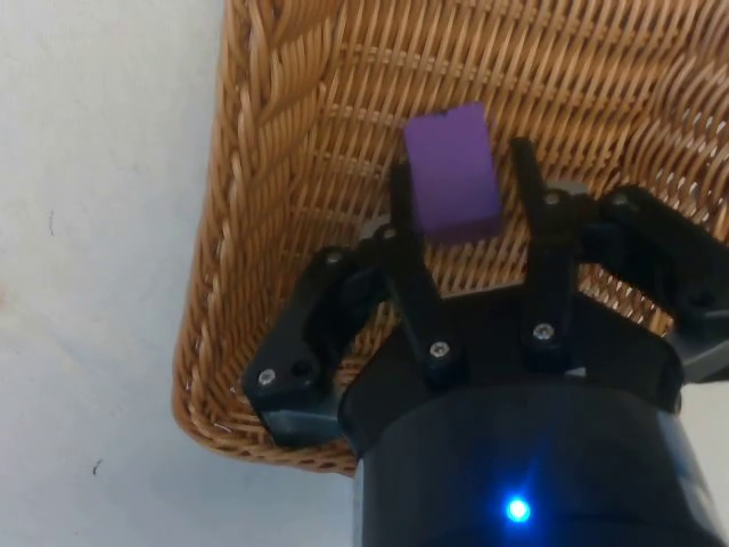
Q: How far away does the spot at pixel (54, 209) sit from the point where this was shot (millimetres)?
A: About 314 millimetres
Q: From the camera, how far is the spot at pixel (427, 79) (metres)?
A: About 0.275 metres
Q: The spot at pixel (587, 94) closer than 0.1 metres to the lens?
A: Nope
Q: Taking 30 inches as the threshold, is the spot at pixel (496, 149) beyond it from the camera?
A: Nope
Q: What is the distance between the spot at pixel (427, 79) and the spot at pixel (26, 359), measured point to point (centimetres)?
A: About 25.4 centimetres
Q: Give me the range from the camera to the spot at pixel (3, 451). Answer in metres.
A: About 0.412 metres
